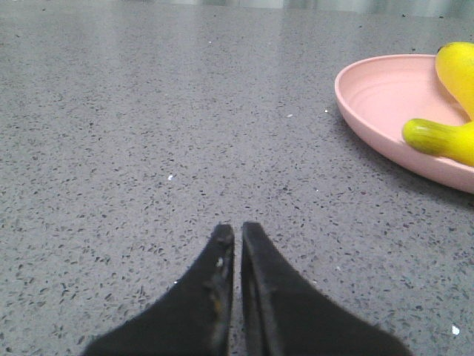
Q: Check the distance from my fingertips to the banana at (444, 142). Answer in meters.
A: 0.141 m
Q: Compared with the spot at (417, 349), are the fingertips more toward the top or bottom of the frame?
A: top
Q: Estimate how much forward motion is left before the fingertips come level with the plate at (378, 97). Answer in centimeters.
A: 21.3 cm
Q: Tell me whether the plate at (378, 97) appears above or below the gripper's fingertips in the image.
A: above
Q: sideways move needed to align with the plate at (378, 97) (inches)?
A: 4.9 in to the right
